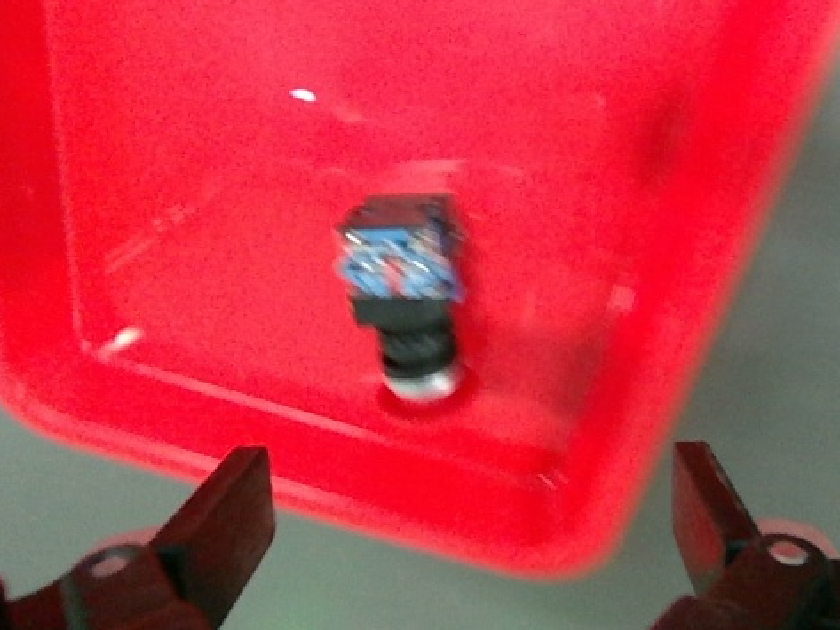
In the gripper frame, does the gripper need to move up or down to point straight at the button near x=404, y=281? Up.
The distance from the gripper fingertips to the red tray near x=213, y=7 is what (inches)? Around 6.7 in.
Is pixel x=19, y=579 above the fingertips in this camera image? No.
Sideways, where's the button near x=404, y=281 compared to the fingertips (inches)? Left by 1.1 in.
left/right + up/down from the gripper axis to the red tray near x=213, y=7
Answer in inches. Left by 3.5 in and up by 5.0 in.
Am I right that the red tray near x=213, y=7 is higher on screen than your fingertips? Yes.
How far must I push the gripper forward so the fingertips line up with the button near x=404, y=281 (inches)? Around 2.5 in.
